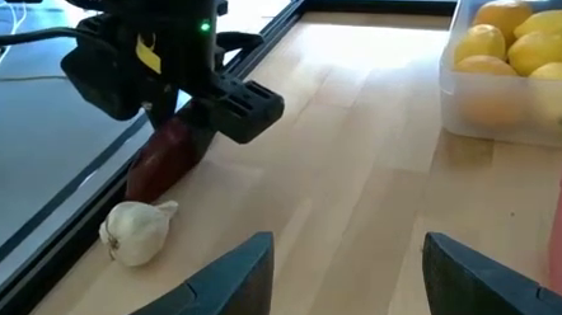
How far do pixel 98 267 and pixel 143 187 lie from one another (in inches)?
2.89

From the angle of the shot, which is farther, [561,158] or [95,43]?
[561,158]

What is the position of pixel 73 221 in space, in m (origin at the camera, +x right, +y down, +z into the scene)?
(-0.172, 0.054, 0.354)

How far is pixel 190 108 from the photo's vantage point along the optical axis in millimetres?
367

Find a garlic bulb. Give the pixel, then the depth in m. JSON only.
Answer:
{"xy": [139, 230], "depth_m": 0.301}

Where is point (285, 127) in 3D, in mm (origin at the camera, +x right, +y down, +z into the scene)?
(6, -30, 425)

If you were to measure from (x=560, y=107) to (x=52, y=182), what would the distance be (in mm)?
2073

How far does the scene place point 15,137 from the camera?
7.581ft

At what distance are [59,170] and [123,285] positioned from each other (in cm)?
193.3

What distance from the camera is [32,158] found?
6.990ft

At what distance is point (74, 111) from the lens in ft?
7.946

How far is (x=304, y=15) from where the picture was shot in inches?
24.78

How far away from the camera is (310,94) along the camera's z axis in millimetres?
462

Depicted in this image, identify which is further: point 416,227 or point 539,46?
point 539,46

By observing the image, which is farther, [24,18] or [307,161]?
[24,18]

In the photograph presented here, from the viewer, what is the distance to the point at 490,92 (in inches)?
12.85

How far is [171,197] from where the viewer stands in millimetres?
375

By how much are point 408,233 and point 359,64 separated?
26.1 cm
